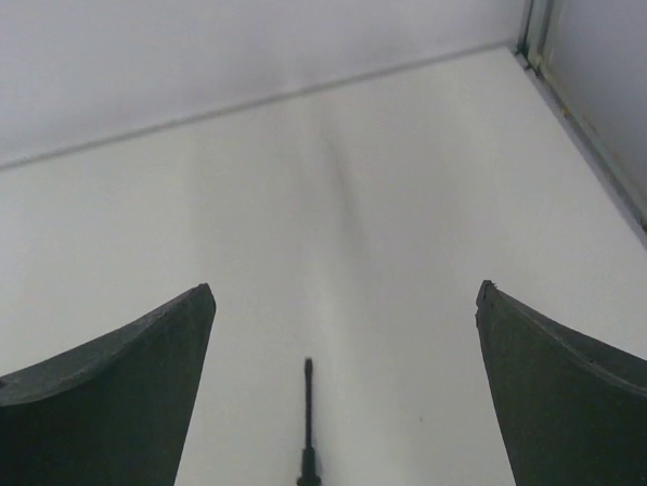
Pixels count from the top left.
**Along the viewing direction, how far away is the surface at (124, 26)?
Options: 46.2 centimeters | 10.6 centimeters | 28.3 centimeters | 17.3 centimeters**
46.2 centimeters

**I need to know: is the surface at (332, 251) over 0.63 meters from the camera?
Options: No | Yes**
No

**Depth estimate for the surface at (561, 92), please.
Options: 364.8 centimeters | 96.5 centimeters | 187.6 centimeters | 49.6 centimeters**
49.6 centimeters

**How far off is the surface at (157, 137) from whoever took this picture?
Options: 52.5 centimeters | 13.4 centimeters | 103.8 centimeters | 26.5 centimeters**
52.5 centimeters

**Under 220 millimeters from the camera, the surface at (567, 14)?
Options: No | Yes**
No

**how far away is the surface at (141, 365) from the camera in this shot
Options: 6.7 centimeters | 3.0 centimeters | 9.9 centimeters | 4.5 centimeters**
9.9 centimeters

